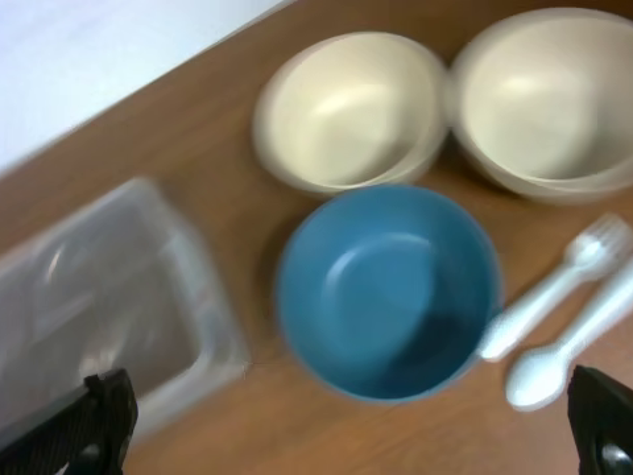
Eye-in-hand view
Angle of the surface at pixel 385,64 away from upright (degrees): 12
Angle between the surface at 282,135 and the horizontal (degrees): 75
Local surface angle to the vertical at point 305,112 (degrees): 19
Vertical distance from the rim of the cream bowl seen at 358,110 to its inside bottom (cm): 7
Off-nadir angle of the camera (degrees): 26
